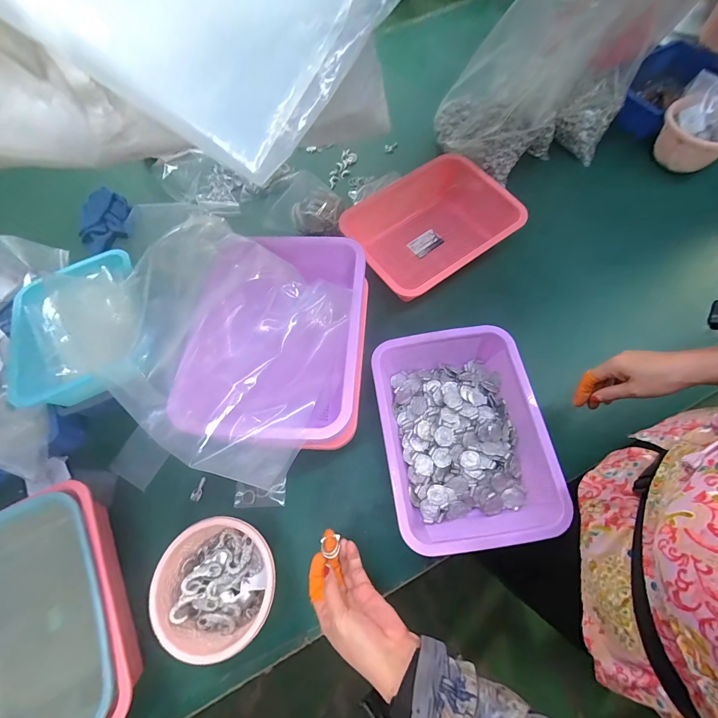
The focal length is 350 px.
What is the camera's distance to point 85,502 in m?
0.490

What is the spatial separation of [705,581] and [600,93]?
3.196 ft

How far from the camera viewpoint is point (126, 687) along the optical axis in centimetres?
41.2

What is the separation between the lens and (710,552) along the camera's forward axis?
7.78 inches

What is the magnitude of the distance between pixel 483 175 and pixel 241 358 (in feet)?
2.040

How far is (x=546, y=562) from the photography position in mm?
546

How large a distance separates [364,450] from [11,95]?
52.3cm

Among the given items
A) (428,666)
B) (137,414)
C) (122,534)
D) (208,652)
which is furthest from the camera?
(122,534)

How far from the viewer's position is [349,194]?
0.810 metres

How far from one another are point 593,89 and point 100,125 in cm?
99.3

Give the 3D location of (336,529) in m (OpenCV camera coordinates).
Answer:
(-0.035, 0.270, 0.551)

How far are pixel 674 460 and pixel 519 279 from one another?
59.7 cm

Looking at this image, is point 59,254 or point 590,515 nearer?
point 590,515

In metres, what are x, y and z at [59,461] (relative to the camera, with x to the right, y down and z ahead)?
(-0.504, 0.173, 0.584)

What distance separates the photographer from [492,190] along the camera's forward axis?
0.715 metres

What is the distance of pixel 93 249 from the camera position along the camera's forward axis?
768 mm

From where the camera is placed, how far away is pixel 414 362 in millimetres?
602

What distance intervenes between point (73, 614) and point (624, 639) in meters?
0.678

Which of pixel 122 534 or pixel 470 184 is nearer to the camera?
pixel 122 534

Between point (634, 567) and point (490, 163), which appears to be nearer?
point (634, 567)

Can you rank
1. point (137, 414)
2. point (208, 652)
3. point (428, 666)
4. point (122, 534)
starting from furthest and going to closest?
1. point (122, 534)
2. point (208, 652)
3. point (137, 414)
4. point (428, 666)

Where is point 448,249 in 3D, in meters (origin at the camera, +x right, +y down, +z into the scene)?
(0.193, -0.235, 0.748)

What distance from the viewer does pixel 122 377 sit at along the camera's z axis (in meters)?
0.407
